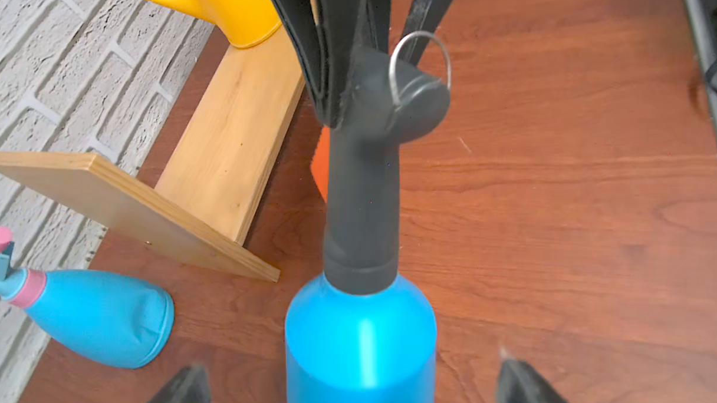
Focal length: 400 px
Q1. Tell me which way, left or right, the TCP should go for the light-blue spray bottle at column 104, row 312.
A) left
B) right
A1. A)

Q2. how far till the fingertips are even with the light-blue spray bottle at column 104, row 312
A) 12.7 inches
B) 8.3 inches
C) 5.4 inches
D) 19.6 inches
A2. B)

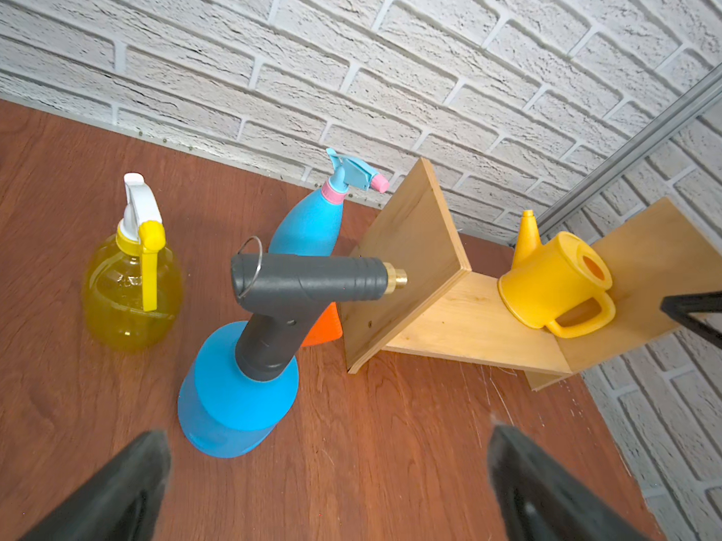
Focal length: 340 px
Q3. Tell me which way, left or right, the TCP should go for the yellow bottle at column 122, row 288.
A) left
B) right
A3. A)

Q4. how far till the fingertips are even with the light-blue spray bottle at column 306, row 235
A) 13.2 inches
B) 6.9 inches
A4. A)

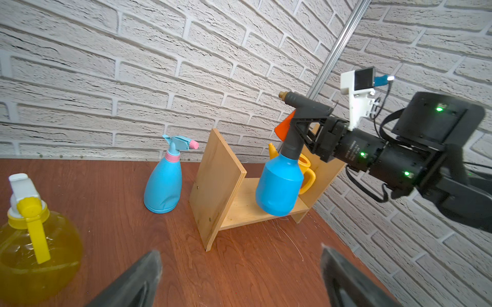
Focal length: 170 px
Q5. Tell me which way, left or right, the TCP should go for the light-blue spray bottle at column 163, row 189.
A) right
B) left
A5. B)

Q6. how far till the fingertips are even with the yellow bottle at column 40, row 238
A) 2.5 inches
B) 0.8 inches
C) 1.2 inches
D) 1.7 inches
A6. A)

